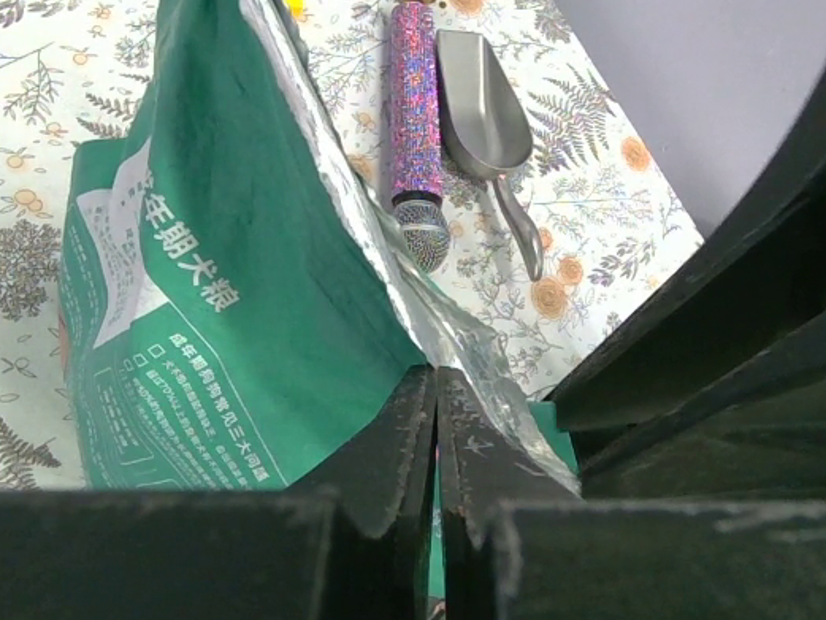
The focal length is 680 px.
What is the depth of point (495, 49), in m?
0.664
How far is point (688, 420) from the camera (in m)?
0.135
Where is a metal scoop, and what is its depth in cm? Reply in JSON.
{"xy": [485, 130], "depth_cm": 59.6}
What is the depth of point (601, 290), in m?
0.648
